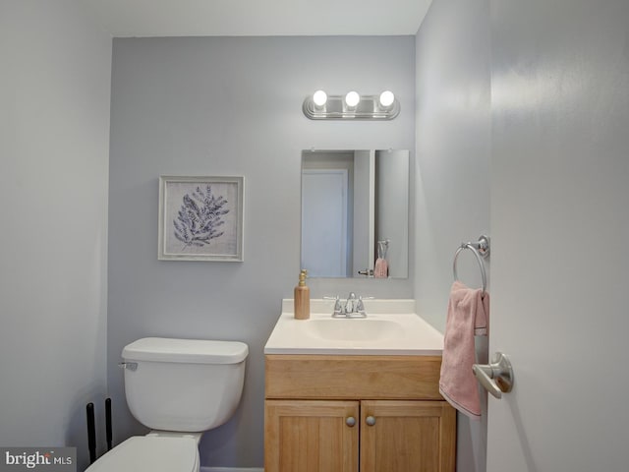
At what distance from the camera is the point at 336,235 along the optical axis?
6.05 feet

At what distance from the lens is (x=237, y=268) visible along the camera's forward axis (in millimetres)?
1852

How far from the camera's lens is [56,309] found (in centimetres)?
150

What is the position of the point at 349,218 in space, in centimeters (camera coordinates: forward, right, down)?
(183, 19, -9)

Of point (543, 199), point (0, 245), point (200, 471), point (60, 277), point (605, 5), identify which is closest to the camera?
point (605, 5)

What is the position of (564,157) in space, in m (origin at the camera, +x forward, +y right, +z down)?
(0.49, 0.35, -0.11)

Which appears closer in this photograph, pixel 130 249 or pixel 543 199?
pixel 543 199

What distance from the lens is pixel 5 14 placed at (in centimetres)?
123

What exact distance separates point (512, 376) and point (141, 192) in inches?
73.7

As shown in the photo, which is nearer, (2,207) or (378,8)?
(2,207)

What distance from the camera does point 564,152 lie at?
0.49m

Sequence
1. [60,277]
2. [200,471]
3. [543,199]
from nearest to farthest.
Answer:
[543,199], [60,277], [200,471]

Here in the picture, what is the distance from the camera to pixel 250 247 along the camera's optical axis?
1850mm

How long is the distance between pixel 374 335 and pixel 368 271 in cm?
34

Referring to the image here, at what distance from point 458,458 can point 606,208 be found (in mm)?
1192

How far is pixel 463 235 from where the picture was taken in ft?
4.02

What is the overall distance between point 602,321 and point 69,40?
2.09 meters

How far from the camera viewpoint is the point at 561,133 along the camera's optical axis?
0.49 meters

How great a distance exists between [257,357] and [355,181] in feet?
3.54

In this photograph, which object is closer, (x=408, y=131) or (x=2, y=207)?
(x=2, y=207)

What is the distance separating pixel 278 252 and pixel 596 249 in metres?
1.52

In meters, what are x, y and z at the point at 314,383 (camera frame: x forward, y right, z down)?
(1.27, 0.00, 0.55)

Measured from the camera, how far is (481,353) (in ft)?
3.51
